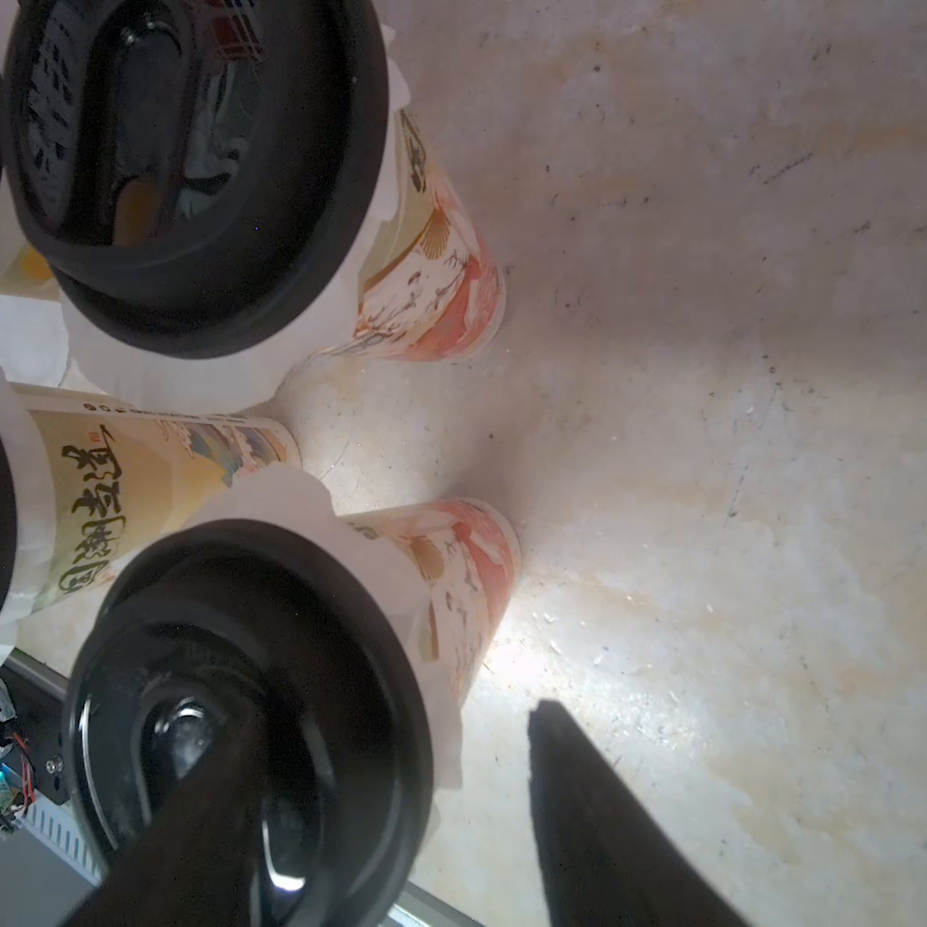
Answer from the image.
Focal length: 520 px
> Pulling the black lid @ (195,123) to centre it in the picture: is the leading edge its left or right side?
right
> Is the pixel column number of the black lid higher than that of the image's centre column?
no
